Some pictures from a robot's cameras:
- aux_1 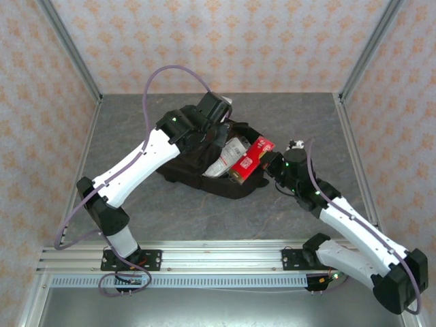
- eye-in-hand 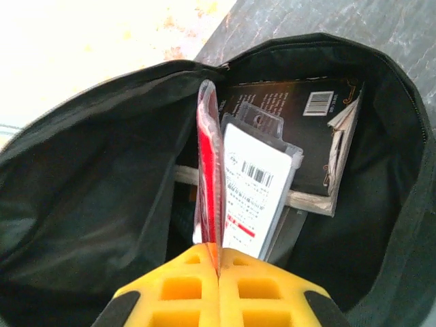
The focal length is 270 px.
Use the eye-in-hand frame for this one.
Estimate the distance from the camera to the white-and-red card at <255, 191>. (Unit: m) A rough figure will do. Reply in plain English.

Its depth is about 0.24 m.

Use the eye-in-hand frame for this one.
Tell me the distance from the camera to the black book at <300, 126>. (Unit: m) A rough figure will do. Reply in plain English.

About 0.26 m from the camera.

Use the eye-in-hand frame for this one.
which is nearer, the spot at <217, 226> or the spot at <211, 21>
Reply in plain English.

The spot at <217, 226> is closer.

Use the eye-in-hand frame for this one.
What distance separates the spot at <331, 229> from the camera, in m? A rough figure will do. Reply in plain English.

The camera is 0.26 m from the spot at <331, 229>.

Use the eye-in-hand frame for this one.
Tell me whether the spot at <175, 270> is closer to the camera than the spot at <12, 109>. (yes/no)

Yes

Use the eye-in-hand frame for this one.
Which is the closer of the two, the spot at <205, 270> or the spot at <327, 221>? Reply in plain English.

The spot at <205, 270>, it seems.

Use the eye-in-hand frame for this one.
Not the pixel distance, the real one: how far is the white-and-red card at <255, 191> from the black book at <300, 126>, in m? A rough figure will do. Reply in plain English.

0.08 m

